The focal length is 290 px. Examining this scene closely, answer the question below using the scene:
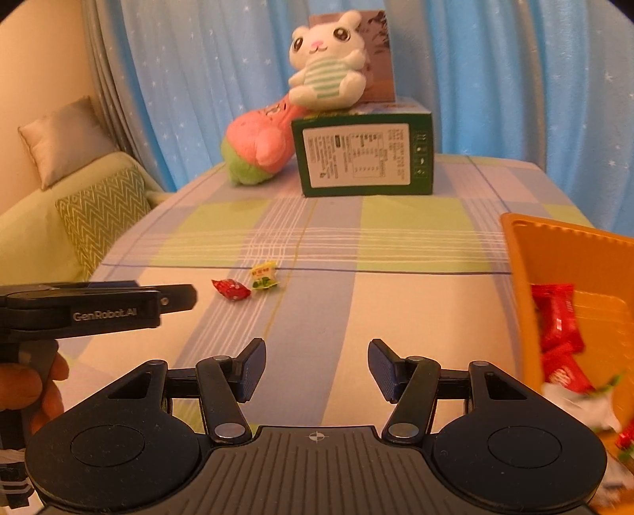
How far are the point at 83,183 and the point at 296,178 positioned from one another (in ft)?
3.418

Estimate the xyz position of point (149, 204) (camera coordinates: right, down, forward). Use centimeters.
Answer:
(-75.1, -31.6, 117.0)

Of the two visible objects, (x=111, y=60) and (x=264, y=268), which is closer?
(x=264, y=268)

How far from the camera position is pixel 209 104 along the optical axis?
89.6cm

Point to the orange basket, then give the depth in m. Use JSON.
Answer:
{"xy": [562, 249], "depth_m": 0.220}

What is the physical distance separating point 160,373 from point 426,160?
1.371 feet

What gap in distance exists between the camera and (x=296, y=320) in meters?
0.271

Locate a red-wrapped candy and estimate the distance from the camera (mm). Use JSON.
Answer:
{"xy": [232, 288], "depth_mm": 294}

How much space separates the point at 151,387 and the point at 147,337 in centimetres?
24.9

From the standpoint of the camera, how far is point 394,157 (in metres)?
0.393

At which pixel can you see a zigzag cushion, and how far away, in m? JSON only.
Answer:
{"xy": [103, 214], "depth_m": 0.943}

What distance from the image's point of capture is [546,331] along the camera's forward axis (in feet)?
0.625

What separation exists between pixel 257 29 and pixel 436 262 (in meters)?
0.794

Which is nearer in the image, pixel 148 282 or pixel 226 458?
pixel 226 458

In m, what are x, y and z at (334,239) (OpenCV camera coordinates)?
(0.023, -0.042, 0.359)

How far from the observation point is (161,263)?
1.256 feet

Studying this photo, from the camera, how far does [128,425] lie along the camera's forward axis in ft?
0.169

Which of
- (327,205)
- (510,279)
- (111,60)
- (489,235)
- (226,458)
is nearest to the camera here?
(226,458)

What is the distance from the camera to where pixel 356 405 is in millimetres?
198

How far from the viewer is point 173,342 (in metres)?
0.269
